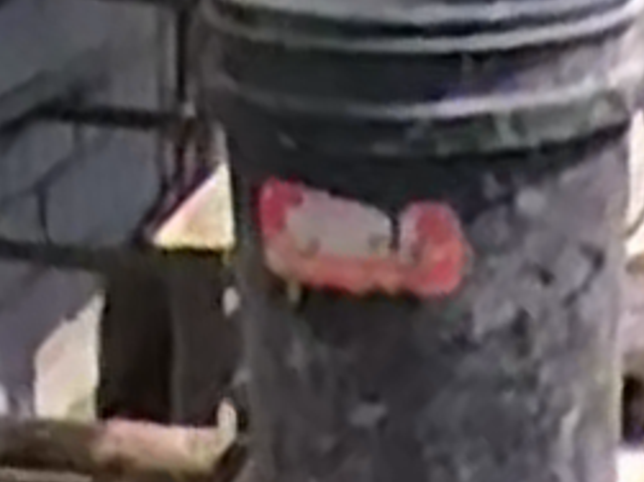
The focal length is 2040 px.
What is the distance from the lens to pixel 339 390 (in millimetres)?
1300

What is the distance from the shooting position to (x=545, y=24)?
1.228m

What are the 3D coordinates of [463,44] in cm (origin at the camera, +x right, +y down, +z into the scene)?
(8.3, -11.6, 120.2)

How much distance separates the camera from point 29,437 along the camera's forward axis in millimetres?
1527

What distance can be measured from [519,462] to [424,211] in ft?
0.577

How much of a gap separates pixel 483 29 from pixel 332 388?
0.843 feet

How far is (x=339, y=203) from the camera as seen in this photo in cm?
122.0

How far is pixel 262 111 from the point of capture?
4.024 feet

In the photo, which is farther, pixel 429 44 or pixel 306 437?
pixel 306 437

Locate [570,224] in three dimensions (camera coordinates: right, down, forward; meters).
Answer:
(0.153, -0.010, 1.250)

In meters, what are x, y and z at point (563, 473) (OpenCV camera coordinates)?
(0.154, 0.148, 1.294)

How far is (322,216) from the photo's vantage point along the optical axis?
4.034 ft

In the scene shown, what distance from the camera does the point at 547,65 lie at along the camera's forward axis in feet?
4.016

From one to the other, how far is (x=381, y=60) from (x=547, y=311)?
203 mm

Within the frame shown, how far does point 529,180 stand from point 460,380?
13.1 cm

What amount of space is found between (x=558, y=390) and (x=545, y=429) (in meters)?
0.029

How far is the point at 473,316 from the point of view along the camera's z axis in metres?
1.257

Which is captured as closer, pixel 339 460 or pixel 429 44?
pixel 429 44

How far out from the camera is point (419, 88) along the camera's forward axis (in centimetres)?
119.0

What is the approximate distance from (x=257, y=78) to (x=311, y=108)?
6.0 centimetres
